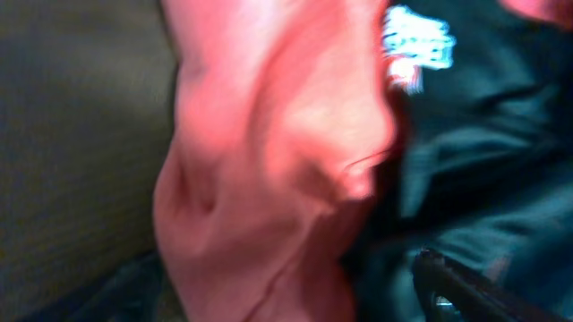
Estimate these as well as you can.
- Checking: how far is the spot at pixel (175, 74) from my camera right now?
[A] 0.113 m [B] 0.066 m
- A
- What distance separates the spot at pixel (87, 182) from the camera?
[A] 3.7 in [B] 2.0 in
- A
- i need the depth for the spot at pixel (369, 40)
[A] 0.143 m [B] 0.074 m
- A
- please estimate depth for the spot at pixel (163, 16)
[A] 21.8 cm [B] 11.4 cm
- B
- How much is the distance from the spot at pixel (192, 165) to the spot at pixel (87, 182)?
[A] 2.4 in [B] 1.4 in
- B
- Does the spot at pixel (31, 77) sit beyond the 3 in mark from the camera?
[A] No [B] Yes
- B
